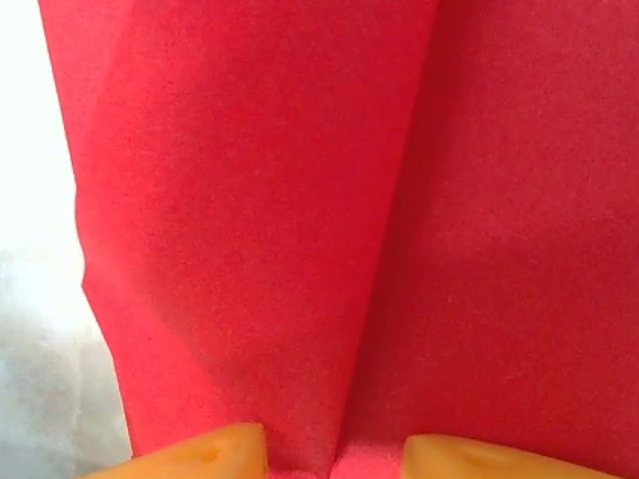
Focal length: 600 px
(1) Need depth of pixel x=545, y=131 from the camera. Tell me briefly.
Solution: Its depth is about 65mm.
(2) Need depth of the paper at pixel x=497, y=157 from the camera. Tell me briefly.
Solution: Its depth is about 68mm.
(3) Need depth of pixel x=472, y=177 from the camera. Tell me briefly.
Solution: Its depth is about 71mm.
